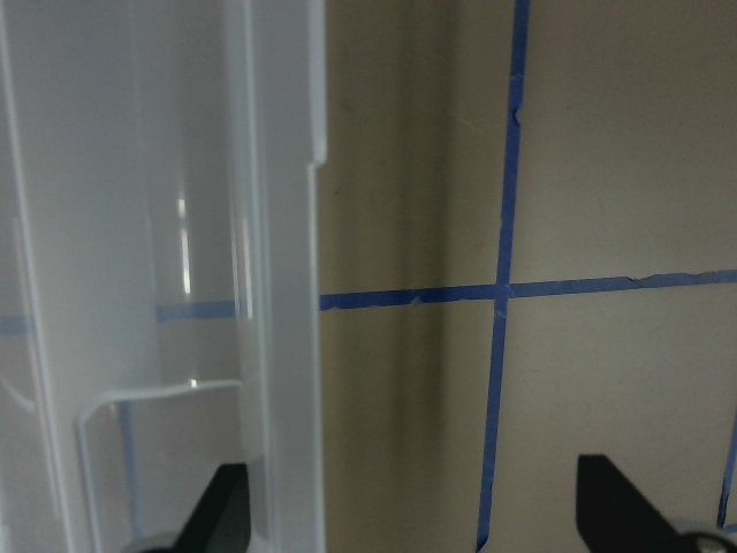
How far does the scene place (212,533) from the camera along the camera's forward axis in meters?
0.112

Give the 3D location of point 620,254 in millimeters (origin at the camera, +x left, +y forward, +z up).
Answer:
(-177, 381, 16)

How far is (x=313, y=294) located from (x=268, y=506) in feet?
0.466

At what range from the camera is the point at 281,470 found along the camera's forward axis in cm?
34.1

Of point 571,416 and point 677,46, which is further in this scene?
point 571,416

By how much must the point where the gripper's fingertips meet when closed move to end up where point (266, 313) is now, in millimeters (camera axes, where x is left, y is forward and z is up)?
(73, 156, 36)

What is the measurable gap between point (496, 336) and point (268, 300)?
157 mm

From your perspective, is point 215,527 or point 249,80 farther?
point 249,80

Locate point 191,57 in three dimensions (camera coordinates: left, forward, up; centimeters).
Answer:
(9.2, 27.5, 11.3)

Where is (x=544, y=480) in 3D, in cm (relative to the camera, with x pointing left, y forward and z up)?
(-13.2, 40.7, -15.5)

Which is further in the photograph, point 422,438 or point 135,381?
point 422,438

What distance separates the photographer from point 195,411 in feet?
1.038

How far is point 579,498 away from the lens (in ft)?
0.475

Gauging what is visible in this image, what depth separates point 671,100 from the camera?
0.365 metres

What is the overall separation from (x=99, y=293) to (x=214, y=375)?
0.078 metres

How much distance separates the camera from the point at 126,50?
0.872ft

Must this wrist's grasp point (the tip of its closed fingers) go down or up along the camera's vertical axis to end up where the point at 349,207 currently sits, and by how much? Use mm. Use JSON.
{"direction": "up", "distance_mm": 98}

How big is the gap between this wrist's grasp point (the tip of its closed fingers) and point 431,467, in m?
0.229

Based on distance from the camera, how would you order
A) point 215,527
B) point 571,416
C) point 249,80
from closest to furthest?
point 215,527 < point 249,80 < point 571,416

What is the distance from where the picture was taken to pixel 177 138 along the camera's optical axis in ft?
0.924

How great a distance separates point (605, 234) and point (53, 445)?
370 millimetres

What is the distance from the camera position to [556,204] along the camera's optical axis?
35.7 centimetres

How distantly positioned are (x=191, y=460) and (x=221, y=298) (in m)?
0.102

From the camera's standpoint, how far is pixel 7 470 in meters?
0.292

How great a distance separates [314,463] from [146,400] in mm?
113

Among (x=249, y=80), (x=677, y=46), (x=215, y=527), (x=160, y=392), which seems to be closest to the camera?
(x=215, y=527)

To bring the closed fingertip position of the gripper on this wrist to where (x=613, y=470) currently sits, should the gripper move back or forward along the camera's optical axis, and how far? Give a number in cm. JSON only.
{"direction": "back", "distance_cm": 2.7}
